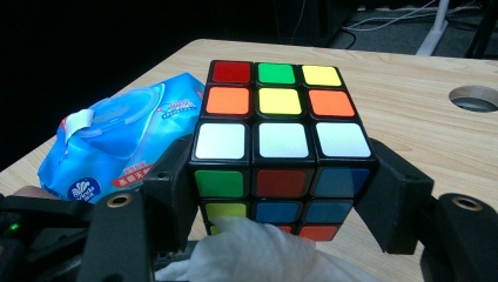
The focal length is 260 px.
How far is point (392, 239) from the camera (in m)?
0.075
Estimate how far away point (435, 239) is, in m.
0.063
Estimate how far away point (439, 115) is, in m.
0.277
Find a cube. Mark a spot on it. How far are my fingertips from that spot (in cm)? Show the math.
Where the fingertips would meet: at (268, 155), depth ≈ 11.2 cm
Cube: at (282, 141), depth ≈ 8.0 cm
Forward = object depth - fingertip depth = 8.0 - 11.2 = -3.2 cm
Right of the fingertips ≈ 0.2 cm
Down from the fingertips ≈ -0.6 cm
Distance = √(forward² + right² + down²) = √((-3.2)² + 0.2² + (-0.6)²) = 3.3 cm
